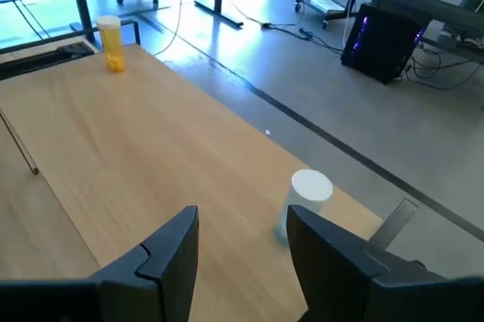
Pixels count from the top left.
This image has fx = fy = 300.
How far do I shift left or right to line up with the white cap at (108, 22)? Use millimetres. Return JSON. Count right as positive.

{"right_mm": -136}

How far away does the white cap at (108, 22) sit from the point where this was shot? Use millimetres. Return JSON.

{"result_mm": 331}

